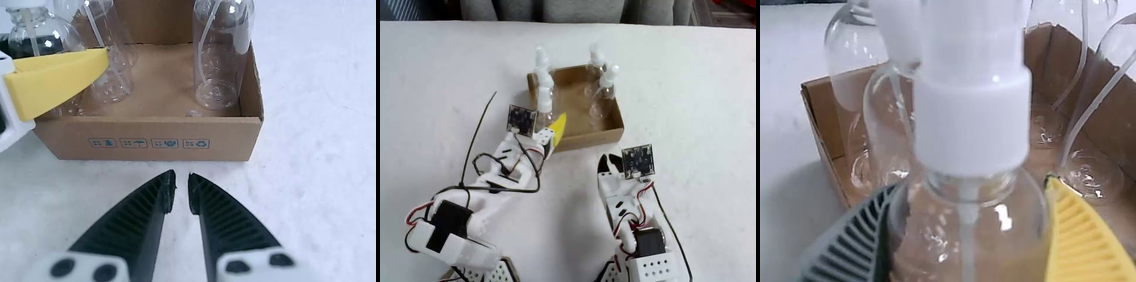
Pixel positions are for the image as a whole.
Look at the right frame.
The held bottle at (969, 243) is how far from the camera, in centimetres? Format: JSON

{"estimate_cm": 9.4}

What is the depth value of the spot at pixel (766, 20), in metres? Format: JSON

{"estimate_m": 0.401}

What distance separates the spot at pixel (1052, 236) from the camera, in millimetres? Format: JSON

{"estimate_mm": 102}

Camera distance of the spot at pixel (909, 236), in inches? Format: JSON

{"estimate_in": 3.9}

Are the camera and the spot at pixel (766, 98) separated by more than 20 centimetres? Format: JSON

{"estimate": true}

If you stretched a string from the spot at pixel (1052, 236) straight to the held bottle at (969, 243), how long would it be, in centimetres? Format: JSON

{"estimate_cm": 2.3}

